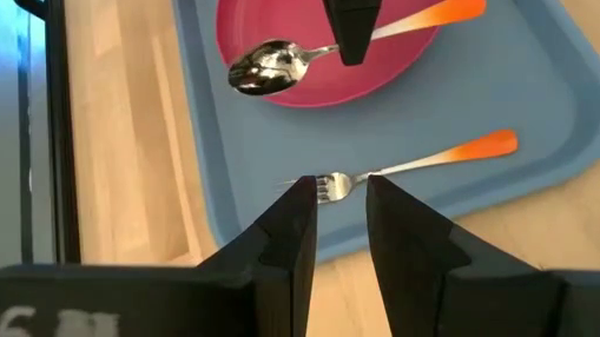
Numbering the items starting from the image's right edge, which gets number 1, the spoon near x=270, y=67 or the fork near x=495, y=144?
the fork
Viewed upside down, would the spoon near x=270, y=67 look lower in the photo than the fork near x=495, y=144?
yes
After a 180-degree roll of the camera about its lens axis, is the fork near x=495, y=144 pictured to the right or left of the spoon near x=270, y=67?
left
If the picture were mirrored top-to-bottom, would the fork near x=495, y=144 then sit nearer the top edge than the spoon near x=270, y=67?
yes
